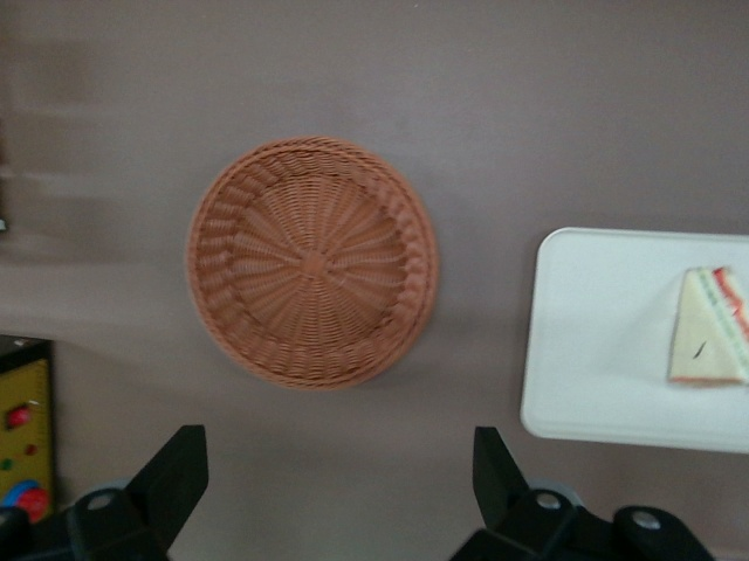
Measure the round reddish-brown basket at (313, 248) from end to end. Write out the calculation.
True span ≈ 28.9 cm
Edge pixels: (312, 137), (312, 388)
Span in pixels = 388 − 137 = 251 px
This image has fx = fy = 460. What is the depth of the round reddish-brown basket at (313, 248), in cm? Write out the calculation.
Distance from the camera = focal length × true span ÷ span in pixels = 460 × 28.9 ÷ 251 = 53.0 cm
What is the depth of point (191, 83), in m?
0.551
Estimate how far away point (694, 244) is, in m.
0.530
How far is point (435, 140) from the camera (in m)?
0.537
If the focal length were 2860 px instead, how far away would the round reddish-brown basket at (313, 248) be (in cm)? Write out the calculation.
Distance from the camera = focal length × true span ÷ span in pixels = 2860 × 28.9 ÷ 251 = 329.3 cm
